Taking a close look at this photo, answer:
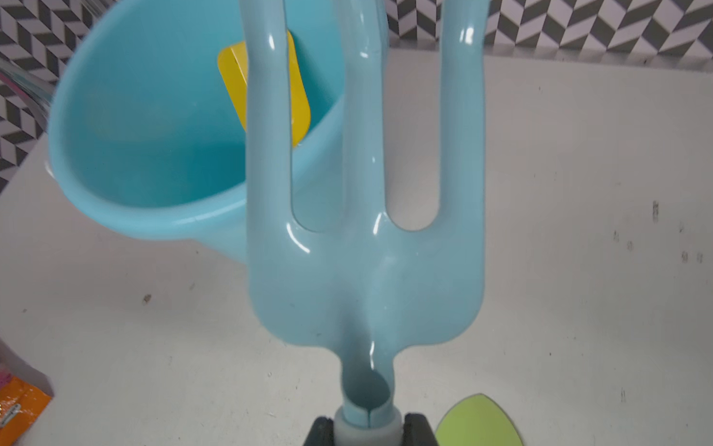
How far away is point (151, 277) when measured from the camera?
0.35 meters

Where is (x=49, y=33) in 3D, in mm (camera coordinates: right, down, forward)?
(-491, -279, 515)

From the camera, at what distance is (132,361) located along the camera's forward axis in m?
0.32

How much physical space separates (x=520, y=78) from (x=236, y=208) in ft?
1.22

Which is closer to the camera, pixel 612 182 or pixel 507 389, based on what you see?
pixel 507 389

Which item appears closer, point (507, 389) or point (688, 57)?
point (507, 389)

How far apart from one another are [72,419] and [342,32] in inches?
16.47

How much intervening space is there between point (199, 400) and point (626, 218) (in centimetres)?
42.7

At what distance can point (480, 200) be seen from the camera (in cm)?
8.4

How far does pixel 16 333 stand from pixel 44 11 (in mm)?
459

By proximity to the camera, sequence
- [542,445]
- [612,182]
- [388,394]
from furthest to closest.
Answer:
[612,182] → [542,445] → [388,394]

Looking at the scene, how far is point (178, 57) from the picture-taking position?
27.1 centimetres

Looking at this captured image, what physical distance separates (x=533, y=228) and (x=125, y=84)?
365 millimetres

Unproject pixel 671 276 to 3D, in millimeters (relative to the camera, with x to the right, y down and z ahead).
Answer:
(266, 43, 280)

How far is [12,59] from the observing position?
47.9 cm

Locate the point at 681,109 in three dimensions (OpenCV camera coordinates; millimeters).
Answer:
(330, -107, 344)

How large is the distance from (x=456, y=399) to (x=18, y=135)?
662 millimetres

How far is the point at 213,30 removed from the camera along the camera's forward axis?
27.1 cm

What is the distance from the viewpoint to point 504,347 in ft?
0.90

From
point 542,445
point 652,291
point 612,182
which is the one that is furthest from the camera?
point 612,182

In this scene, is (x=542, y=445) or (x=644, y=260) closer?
(x=542, y=445)

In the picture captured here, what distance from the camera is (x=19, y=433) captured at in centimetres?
29.7

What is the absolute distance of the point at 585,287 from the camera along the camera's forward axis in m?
0.29
